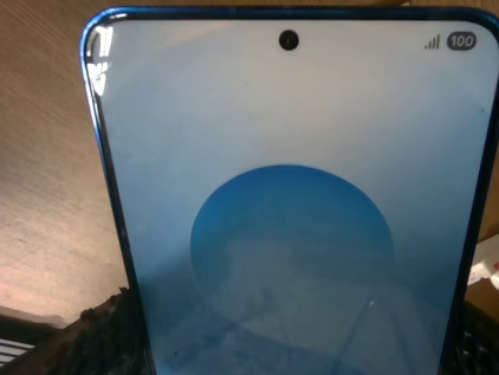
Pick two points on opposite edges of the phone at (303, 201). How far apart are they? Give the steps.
Actual size ≈ 7.4 cm
Edge pixels: (111, 201), (484, 201)
Apparent size = 484 - 111 = 373 px
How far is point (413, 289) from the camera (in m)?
0.083
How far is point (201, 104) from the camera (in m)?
0.070
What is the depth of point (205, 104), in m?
0.070
